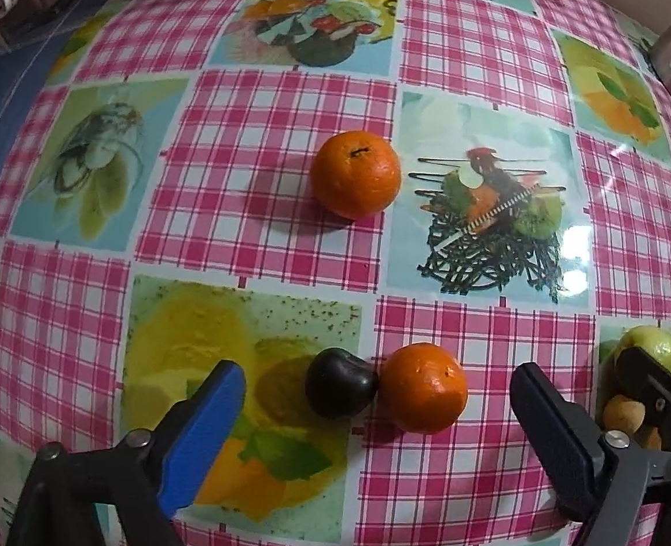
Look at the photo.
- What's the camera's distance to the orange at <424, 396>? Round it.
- 12 cm.
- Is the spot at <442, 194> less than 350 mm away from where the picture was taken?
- Yes.
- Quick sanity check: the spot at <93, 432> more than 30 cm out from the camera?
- No.
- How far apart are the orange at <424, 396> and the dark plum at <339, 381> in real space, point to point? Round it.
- 3 cm.
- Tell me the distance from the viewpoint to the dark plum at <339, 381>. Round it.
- 13 cm.
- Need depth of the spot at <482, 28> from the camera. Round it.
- 20 cm.
